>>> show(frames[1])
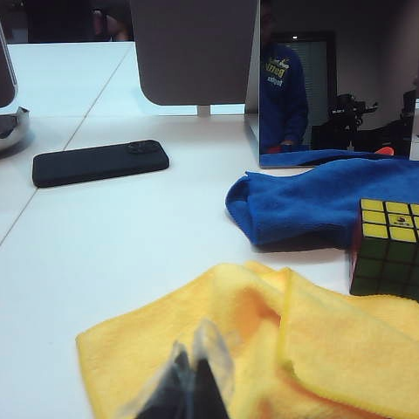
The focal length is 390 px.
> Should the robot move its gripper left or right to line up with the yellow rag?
Right
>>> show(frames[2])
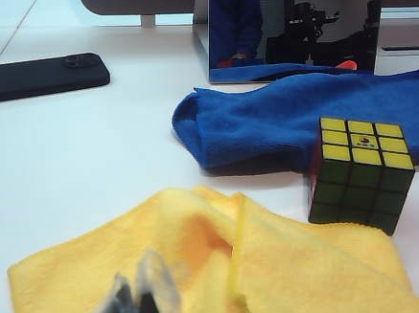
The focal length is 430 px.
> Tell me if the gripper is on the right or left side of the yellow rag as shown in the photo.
Left
